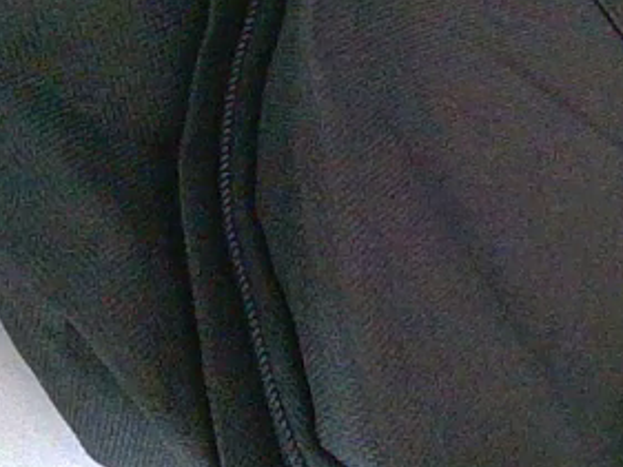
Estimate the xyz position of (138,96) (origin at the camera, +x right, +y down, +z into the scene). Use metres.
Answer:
(-0.031, -0.025, 0.159)

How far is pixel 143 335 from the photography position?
0.156 metres

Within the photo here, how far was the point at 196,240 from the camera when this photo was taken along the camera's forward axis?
0.518ft

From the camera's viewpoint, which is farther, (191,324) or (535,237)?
(535,237)

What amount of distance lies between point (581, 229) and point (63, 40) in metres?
0.161

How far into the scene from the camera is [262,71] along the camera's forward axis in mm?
162

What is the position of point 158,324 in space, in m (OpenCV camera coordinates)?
(-0.027, 0.016, 0.157)

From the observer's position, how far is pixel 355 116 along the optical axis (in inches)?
7.13

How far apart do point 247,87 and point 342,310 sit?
0.045m

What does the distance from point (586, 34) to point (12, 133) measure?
161 millimetres

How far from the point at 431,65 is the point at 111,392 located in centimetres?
10.5

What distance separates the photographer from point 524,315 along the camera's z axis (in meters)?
0.240

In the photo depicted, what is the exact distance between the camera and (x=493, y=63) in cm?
22.1

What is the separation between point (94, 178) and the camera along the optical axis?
155 millimetres

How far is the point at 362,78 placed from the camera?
0.605 ft

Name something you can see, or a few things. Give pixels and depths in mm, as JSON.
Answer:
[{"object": "zip", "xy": [287, 445], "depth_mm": 158}]

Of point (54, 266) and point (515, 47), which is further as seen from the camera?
point (515, 47)
